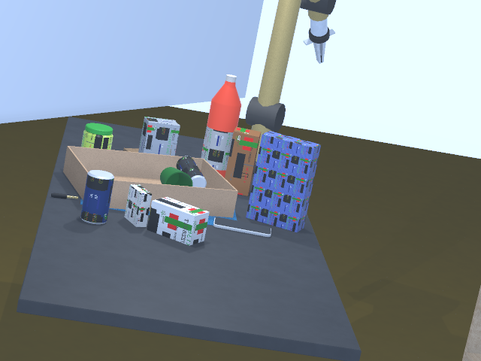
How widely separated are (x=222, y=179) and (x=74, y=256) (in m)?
0.712

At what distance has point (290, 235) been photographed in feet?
11.191

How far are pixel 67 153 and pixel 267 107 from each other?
2.238 feet

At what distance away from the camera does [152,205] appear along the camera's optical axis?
3211 mm

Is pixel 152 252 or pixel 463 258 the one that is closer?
pixel 152 252

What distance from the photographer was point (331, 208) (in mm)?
6447

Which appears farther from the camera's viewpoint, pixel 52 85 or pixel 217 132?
pixel 52 85

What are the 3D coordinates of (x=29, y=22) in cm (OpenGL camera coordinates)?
(-110.1, 82.2, -680.4)

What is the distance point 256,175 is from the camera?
346.2 centimetres

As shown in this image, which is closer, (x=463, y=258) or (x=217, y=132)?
(x=217, y=132)

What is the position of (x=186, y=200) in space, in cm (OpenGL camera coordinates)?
(-14.1, -5.2, -340.9)

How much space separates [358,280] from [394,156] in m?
2.557

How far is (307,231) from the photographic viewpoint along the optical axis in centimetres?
348.0

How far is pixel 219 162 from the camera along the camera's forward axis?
12.346 ft

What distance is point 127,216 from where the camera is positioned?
129.10 inches

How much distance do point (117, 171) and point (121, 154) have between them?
49 millimetres

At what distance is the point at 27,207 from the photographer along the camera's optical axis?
5.549m
